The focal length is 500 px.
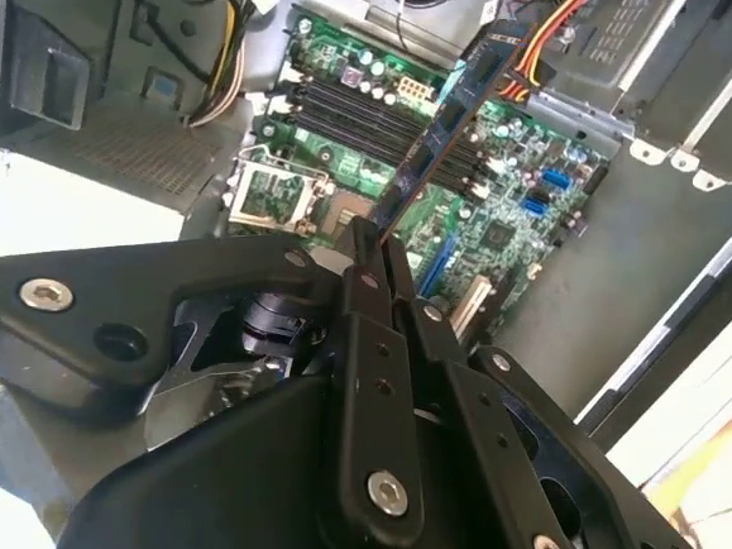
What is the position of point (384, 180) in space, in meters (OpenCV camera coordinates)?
(0.014, -0.069, 0.367)

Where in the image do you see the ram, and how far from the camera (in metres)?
(450, 114), 0.145 metres

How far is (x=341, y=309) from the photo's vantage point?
10.5 cm

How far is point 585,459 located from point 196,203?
0.696 ft

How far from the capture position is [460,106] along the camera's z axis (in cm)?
14.2

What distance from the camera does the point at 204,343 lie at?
99 mm

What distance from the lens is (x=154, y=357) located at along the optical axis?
70 mm

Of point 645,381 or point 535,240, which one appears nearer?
point 645,381

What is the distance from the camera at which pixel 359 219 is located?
156 millimetres

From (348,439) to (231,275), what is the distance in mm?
42

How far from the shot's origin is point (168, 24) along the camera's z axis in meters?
0.320

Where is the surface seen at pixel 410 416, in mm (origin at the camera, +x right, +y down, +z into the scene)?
(7, 22, 79)

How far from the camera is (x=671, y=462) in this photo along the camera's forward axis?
55.0 centimetres

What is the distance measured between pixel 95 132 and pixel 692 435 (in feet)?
2.013

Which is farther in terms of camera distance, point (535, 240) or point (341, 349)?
point (535, 240)

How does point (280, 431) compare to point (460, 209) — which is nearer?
point (280, 431)

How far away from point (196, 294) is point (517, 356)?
1.178 ft

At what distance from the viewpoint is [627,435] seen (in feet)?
0.926
